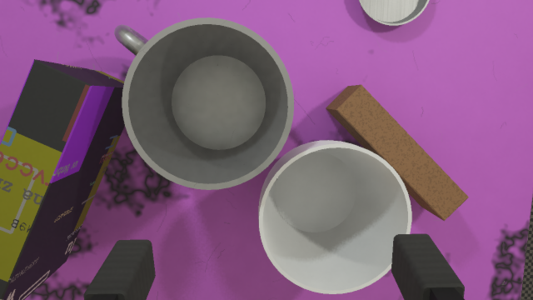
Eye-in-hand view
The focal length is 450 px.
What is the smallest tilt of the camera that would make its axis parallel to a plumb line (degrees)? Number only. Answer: 7
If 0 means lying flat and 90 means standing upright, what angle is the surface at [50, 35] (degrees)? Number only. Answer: 0
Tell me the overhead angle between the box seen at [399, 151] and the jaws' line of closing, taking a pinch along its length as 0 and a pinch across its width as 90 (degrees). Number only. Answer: 46
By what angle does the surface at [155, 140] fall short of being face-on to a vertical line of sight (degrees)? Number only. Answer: 85
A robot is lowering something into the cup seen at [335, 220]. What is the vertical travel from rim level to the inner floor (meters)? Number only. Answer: 0.08
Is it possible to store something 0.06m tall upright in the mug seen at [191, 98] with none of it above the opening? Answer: Yes
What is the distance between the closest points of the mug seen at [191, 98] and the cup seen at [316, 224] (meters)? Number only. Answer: 0.01
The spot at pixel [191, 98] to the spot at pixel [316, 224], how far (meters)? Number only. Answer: 0.14
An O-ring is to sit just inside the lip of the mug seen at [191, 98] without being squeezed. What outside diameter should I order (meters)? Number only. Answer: 0.09
